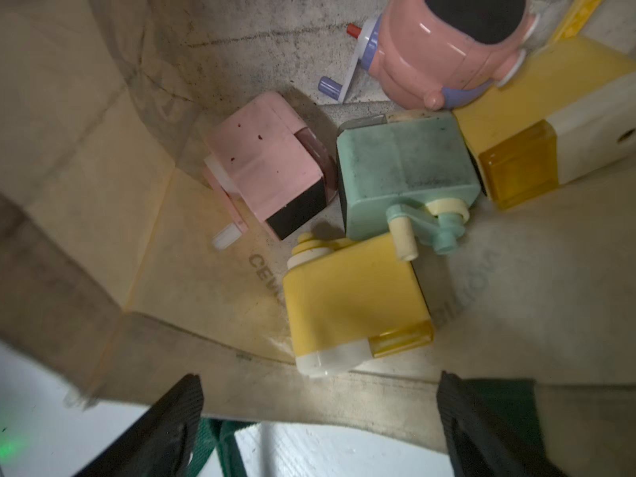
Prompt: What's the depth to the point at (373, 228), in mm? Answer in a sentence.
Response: That's 174 mm.

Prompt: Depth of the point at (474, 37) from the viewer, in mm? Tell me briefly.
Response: About 128 mm from the camera.

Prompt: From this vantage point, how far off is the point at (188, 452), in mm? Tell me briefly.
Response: 87 mm, roughly.

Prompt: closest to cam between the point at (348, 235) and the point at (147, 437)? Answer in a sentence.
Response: The point at (147, 437) sits closer.

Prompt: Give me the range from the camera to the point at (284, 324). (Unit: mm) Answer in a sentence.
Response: That's 193 mm.

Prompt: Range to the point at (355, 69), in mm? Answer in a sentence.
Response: It's roughly 187 mm from the lens.

